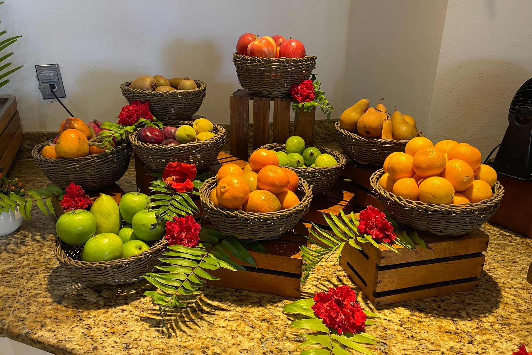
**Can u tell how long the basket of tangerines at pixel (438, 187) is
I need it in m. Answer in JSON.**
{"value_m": 0.27}

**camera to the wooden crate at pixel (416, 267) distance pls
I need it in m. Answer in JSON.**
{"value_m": 1.27}

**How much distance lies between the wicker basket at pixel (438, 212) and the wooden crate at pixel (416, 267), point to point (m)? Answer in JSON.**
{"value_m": 0.13}

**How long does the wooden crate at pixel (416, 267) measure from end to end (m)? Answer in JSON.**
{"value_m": 0.29}

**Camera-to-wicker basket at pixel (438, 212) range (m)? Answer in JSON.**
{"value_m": 1.22}

